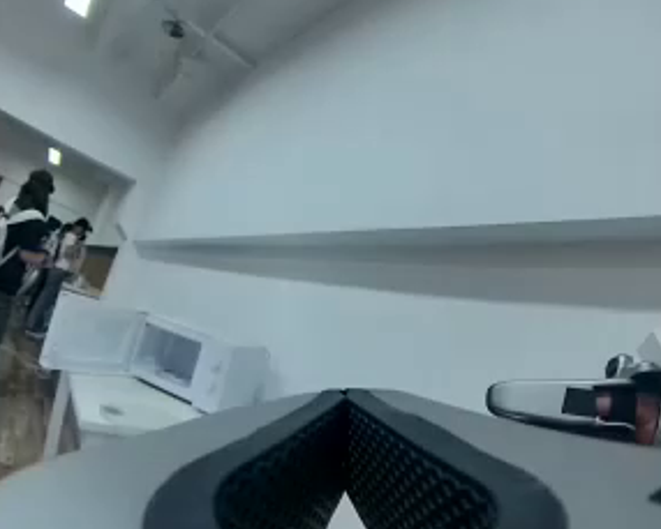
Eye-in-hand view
1. Under 2.6ft from the camera, the surface at (x=160, y=366)? Answer yes or no.
no
2. Hey, which is nearer the camera, the surface at (x=338, y=75) or the surface at (x=657, y=287)?
The surface at (x=657, y=287) is closest.
3. Locate the microwave and estimate the distance from the camera (feet).
(x=179, y=361), 4.8ft
